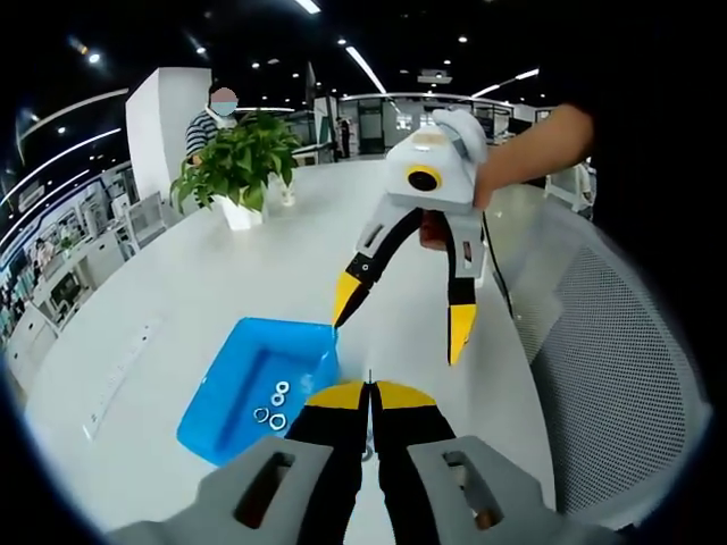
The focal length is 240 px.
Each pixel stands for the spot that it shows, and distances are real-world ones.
[request] need distance the spot at (209, 147) to the spot at (291, 408)
[reply] 67.2 centimeters
[request] Between the spot at (519, 261) and the spot at (167, 211), how much farther out is the latter?
[reply] 162.3 centimeters
[request] is the spot at (209, 147) closer than 30 centimeters to the camera
Return a boolean.
[reply] False
[request] State how much farther from the camera the spot at (203, 134) is than the spot at (211, 175).
[reply] 52.8 centimeters
[request] Any idea how far the spot at (519, 261) is from the spot at (325, 245)?
[reply] 38.1 centimeters
[request] How far off is the spot at (325, 245) from whoever took this picture?
[reply] 50.3 centimeters
